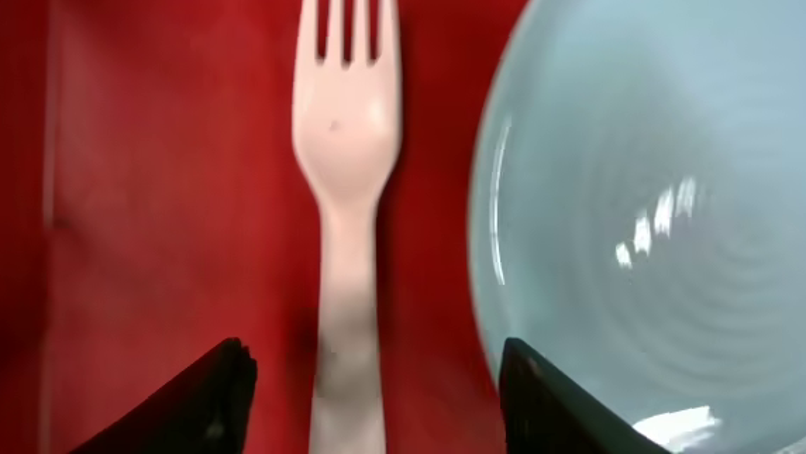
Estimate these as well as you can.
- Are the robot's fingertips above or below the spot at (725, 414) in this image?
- above
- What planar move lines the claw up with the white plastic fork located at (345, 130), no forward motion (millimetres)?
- left 6 millimetres / up 40 millimetres
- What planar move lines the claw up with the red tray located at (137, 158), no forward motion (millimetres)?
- left 55 millimetres / up 34 millimetres
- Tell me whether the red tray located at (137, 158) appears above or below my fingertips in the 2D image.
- above
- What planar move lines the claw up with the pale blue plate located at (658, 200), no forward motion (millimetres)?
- right 81 millimetres / up 16 millimetres
